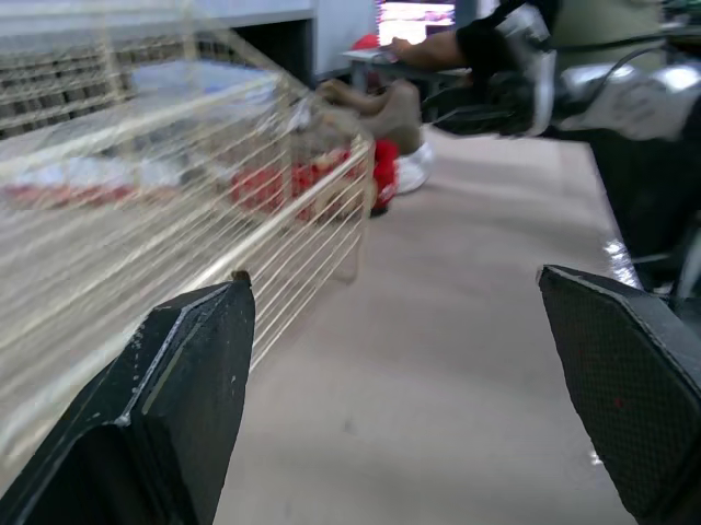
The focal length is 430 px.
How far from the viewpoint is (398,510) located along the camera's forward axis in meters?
0.18

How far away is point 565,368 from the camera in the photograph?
91mm

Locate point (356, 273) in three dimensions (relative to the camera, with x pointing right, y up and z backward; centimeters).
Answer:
(-0.1, -1.3, -34.1)

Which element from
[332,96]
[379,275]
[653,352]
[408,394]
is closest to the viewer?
[653,352]

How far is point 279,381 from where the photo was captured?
0.25m

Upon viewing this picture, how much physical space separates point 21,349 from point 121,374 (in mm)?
252

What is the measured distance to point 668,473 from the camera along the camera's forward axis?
61mm

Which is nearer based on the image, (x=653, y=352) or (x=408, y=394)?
(x=653, y=352)

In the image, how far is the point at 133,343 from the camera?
0.07m

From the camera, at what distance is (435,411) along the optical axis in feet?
0.76

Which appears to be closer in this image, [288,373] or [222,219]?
[288,373]

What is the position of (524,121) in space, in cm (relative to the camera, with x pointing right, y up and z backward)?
(15.6, 12.8, -40.9)

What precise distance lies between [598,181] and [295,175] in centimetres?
37.4

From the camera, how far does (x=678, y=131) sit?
39.9 cm

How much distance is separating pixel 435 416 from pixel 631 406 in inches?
6.75

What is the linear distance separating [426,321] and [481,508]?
128 mm

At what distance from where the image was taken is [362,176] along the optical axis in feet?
1.06

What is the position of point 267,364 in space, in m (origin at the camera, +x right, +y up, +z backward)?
(-0.054, -0.064, -0.256)

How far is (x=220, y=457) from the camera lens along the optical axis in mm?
74

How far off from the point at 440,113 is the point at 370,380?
289 millimetres

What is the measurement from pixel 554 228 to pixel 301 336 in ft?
0.91

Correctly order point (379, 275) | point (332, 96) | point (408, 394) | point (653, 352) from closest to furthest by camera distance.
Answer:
point (653, 352) < point (408, 394) < point (379, 275) < point (332, 96)

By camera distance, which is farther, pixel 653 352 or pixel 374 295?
pixel 374 295
